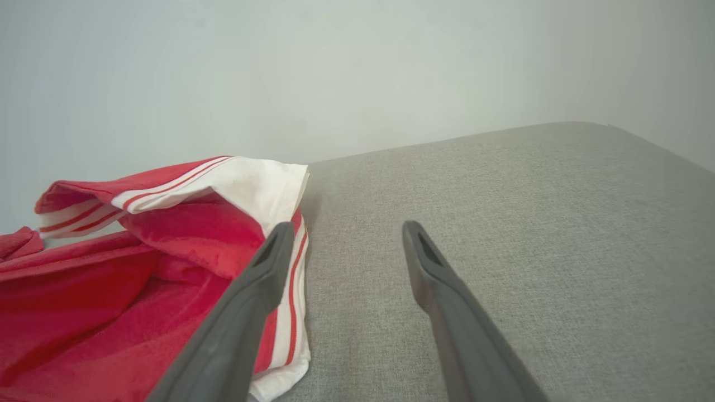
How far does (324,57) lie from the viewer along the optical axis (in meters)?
0.488

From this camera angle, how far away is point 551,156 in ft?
1.001

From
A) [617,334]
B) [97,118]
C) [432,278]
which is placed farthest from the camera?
[97,118]

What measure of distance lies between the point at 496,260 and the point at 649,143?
0.294m

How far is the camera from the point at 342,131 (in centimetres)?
55.8

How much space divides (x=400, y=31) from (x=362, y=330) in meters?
0.475

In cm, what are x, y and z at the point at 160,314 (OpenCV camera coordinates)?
(-14.8, 8.6, 20.0)

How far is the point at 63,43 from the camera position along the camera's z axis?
0.485 meters

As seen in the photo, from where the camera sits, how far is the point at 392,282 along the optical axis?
0.198 metres

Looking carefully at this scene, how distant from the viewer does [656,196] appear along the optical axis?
0.226 meters

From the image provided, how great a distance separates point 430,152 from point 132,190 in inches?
12.80

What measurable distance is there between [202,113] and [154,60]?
121 millimetres

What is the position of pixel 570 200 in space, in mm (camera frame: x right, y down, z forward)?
(187, 0, 237)

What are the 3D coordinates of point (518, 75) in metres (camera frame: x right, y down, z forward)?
(0.290, -0.225, 0.488)

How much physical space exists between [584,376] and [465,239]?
0.355 ft

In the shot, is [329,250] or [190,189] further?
[329,250]

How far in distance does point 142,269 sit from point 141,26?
503 mm

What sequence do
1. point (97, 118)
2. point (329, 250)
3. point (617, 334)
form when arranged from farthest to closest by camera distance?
1. point (97, 118)
2. point (329, 250)
3. point (617, 334)

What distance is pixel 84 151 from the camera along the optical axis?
599mm

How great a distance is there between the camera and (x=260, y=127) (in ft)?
1.831

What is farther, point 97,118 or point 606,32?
point 97,118

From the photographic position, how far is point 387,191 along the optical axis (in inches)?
11.72

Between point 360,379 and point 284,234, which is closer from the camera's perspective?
point 284,234
